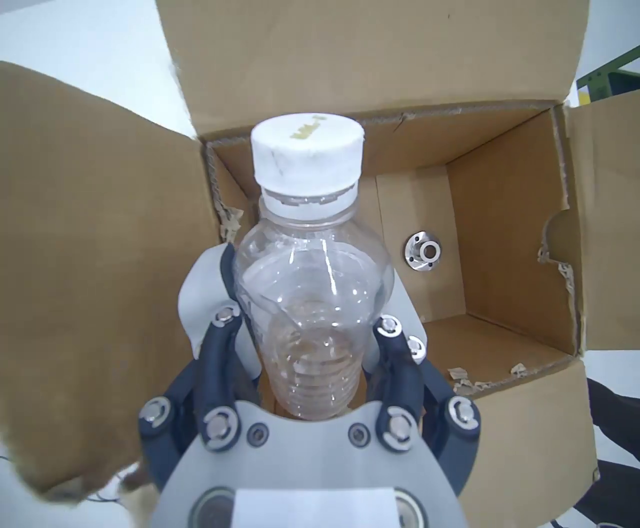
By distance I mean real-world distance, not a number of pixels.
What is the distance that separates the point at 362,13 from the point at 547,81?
17.0cm

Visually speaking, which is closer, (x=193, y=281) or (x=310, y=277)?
(x=310, y=277)

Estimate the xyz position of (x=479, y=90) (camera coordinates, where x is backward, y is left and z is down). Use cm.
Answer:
(-17.2, -12.8, -13.4)

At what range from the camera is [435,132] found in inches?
8.38

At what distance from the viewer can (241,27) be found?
0.131 meters

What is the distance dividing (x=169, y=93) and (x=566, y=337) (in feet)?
1.737

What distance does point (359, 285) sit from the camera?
8.8 cm

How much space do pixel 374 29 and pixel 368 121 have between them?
58 mm

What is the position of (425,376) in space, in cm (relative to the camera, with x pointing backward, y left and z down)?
(-8.2, -4.0, 3.8)

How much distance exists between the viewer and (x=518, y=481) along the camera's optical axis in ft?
0.582

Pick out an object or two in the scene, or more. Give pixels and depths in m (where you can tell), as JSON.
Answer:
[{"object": "open cardboard box", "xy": [505, 239], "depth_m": 0.267}, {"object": "small metal flange", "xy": [424, 249], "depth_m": 0.349}, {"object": "clear plastic bottle", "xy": [310, 280]}]

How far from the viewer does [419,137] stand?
21.9cm

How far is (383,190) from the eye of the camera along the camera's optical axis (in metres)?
0.338

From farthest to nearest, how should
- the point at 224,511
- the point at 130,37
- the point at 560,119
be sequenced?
the point at 130,37 → the point at 560,119 → the point at 224,511

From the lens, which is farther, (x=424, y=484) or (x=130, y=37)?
(x=130, y=37)

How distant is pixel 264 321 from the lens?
9.3 centimetres

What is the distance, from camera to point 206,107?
14.7cm

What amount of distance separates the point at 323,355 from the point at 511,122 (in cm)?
28.1
